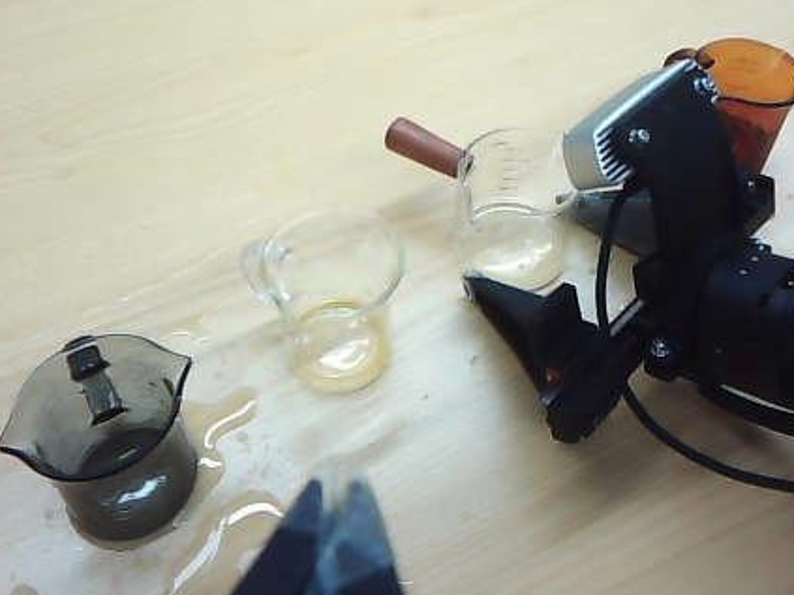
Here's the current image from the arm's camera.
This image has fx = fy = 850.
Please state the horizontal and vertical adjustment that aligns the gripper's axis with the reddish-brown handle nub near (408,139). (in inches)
0.1 in to the right; 4.6 in down
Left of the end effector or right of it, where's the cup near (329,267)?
left
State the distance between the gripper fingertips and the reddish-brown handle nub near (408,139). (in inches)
13.6 in
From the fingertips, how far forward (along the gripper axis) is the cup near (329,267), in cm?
28.9 cm
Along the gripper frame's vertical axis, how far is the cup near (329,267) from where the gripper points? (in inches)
6.7 in down
